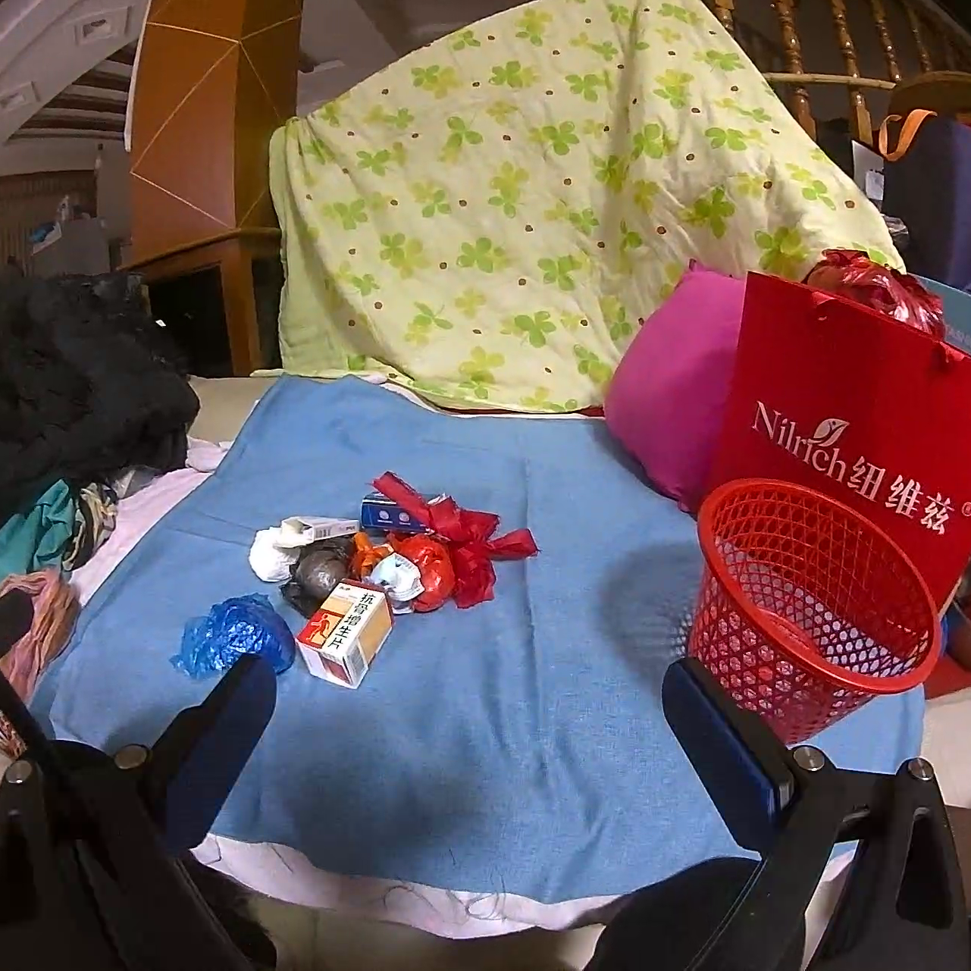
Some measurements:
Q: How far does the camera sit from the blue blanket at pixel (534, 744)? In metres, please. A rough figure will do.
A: 0.31 m
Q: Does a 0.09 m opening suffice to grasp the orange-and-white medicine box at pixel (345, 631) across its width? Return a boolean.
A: true
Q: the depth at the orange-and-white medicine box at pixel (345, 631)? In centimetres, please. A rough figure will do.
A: 35 cm
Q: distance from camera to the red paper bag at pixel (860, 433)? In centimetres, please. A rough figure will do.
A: 31 cm
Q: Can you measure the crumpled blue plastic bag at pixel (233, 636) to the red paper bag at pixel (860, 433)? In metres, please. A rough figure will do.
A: 0.58 m
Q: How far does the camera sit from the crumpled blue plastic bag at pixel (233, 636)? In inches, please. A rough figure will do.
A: 13 in
